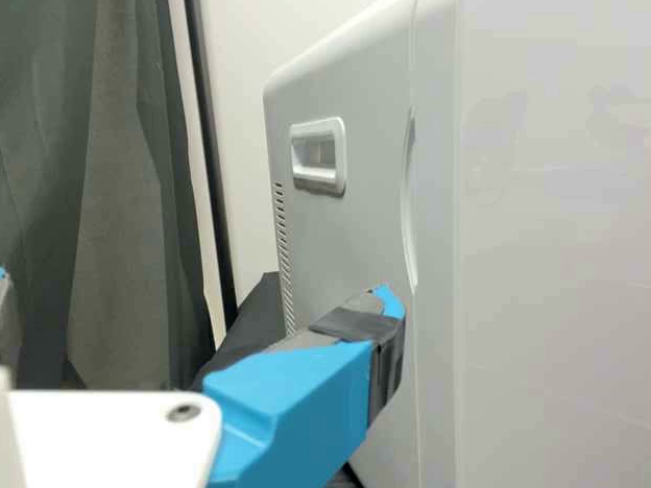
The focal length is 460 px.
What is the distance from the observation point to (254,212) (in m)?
1.73

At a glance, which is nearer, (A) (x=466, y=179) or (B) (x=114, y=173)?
(A) (x=466, y=179)

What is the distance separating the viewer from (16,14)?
30.00 inches

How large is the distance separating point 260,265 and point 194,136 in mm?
530

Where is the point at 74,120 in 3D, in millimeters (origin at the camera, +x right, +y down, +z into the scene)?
(-441, -217, 832)

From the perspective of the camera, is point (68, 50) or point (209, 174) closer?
point (68, 50)

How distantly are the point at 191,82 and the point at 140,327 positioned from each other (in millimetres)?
1082

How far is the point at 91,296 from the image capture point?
2.771 ft

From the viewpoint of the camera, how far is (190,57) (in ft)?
5.49

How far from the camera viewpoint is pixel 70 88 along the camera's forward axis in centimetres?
82.7

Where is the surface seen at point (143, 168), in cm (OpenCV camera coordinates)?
(-35.8, -14.9, 92.4)

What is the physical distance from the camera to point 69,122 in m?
0.82

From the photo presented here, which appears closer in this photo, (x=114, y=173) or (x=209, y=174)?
(x=114, y=173)

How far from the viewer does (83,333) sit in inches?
32.90

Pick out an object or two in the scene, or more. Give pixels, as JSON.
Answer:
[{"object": "white box", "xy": [493, 257]}]

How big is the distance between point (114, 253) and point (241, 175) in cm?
88.9

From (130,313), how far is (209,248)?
0.90 m

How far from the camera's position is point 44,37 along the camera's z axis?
79.6 centimetres
